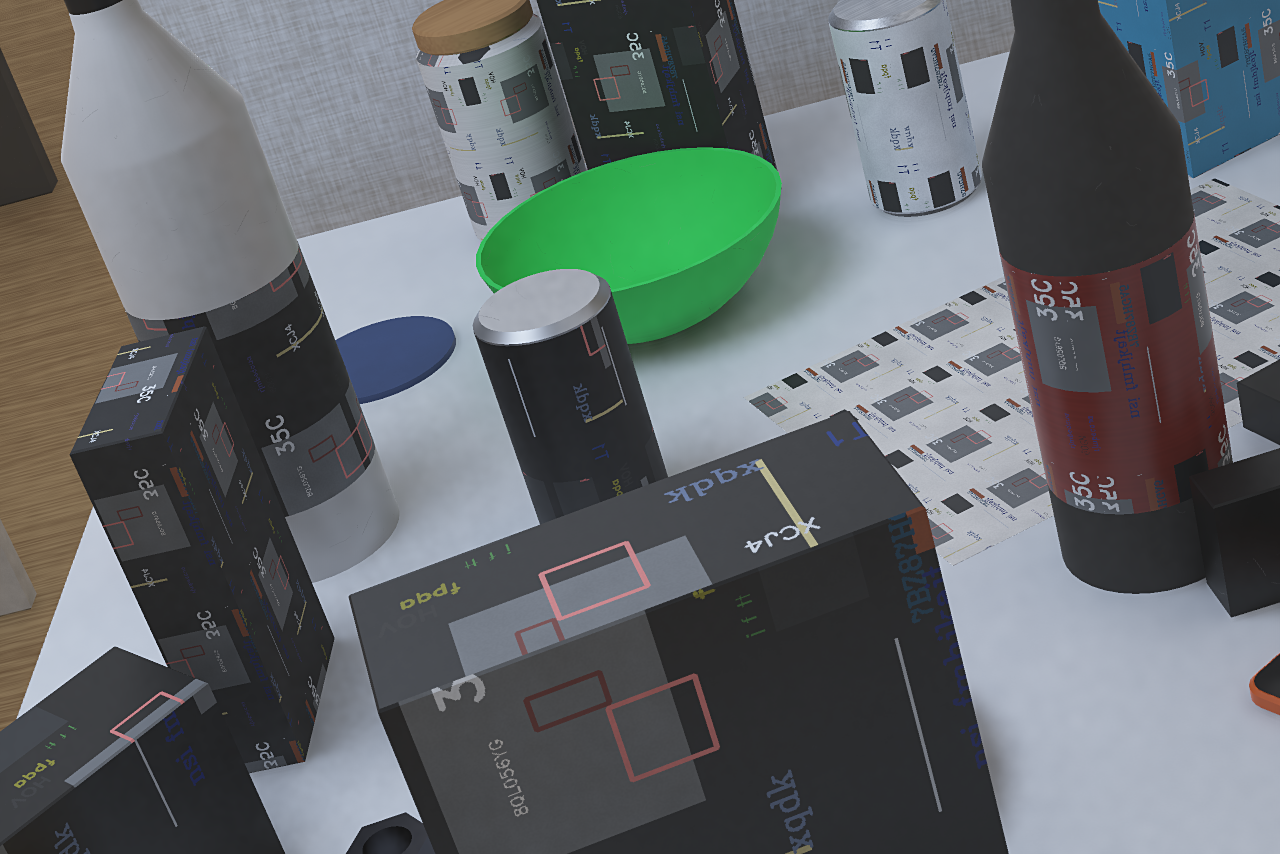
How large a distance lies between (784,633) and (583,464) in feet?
1.35

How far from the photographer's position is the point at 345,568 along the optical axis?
3.562ft

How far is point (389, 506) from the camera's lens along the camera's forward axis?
110.6 centimetres

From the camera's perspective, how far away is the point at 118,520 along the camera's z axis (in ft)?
2.93

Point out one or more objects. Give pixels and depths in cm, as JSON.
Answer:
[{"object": "can", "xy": [568, 390], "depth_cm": 99.1}, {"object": "bowl", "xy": [646, 233], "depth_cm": 129.2}]

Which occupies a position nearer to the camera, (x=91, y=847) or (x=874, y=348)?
(x=91, y=847)

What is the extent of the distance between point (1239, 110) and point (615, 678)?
73.4 cm

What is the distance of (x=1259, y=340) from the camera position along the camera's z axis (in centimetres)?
104.3

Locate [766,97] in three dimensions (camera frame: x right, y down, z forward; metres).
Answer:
(0.087, -0.227, 1.505)

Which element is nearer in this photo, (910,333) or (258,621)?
(258,621)

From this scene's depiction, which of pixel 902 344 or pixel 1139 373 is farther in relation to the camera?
pixel 902 344

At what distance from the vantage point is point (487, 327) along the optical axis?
994 millimetres

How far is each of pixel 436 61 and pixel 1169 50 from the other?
430mm

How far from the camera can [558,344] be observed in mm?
980

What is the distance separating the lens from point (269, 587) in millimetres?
958

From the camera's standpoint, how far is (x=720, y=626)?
0.60m

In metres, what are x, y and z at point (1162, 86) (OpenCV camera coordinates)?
(0.285, -0.186, 1.192)

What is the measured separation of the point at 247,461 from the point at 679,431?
0.25 meters
